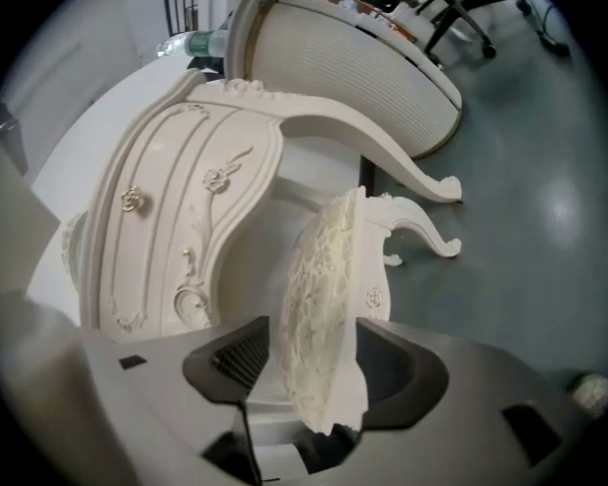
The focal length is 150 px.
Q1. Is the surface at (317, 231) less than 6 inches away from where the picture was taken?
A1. no

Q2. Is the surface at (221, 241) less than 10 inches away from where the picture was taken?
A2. yes

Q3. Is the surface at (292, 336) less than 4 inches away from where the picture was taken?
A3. no

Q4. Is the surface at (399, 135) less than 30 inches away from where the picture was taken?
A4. yes

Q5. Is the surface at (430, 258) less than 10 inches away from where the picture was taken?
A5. no

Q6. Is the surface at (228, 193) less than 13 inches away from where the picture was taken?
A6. yes

